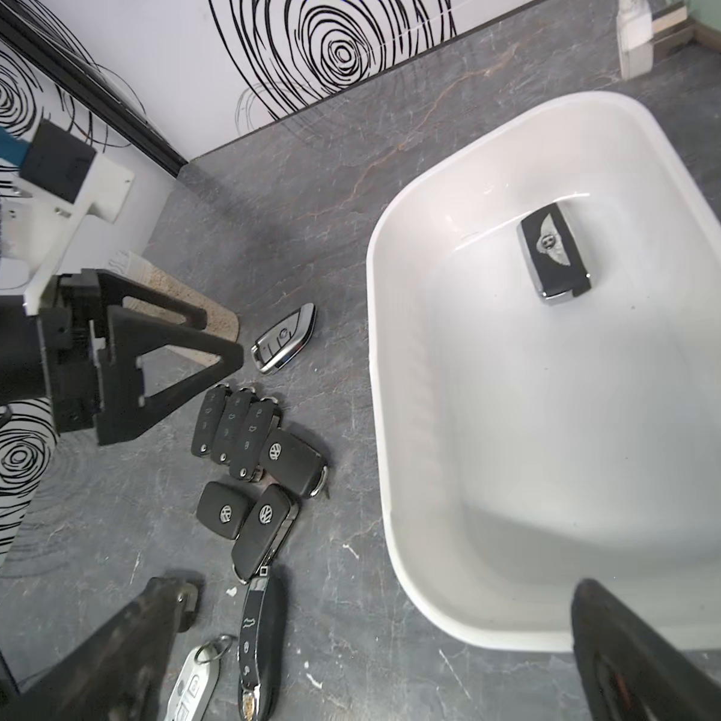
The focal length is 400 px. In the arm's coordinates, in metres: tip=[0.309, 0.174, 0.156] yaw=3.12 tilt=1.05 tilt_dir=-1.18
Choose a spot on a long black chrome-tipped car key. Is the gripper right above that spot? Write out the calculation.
Long black chrome-tipped car key: pixel (241, 399)
Spot straight below the gripper: (543, 581)
Gap right in the image ≈ -0.241 m
Gap up in the image ≈ 0.135 m
Image right, in the arm's axes = (cos(yaw), sin(yaw)) = (cos(3.12), sin(3.12)) = (-1.000, 0.022)
Image up, in the arm's axes = (-sin(yaw), cos(yaw)) = (-0.022, -1.000)
Move = gap right · image right + gap up · image up = -0.241 · (-1.000, 0.022) + 0.135 · (-0.022, -1.000) = (0.238, -0.140) m
Goal = tip + move = (0.309, 0.174) + (0.238, -0.140) = (0.547, 0.034) m
Length of the move = √(0.238² + (-0.140)²) = 0.276 m
Lined up (within 0.02 m)? 0.276 ≥ 0.02, so no
